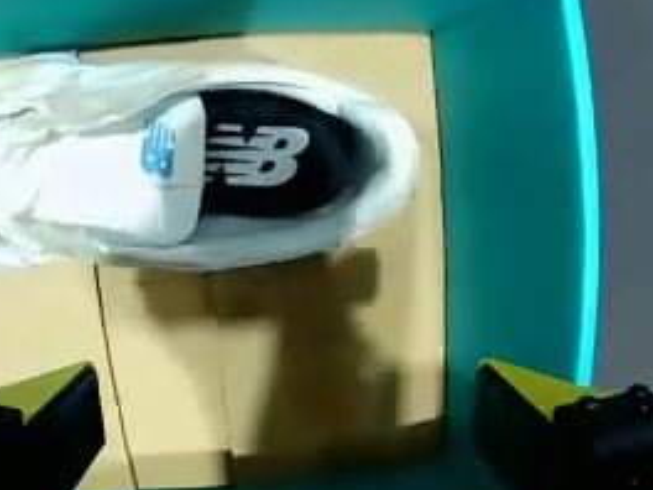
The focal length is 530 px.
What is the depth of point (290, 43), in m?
0.29
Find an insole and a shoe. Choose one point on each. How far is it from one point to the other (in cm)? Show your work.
Insole: pixel (280, 157), depth: about 25.2 cm
Shoe: pixel (6, 164), depth: about 18.6 cm
Offset in the image plane: about 10.8 cm
Depth offset = 25.2 - 18.6 = 6.6 cm
Straight-line distance = sqrt(offset in the image plane^2 + depth offset^2) = sqrt(10.8^2 + 6.6^2) = 12.7 cm
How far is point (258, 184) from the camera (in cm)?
25.2
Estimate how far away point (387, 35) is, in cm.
30.4
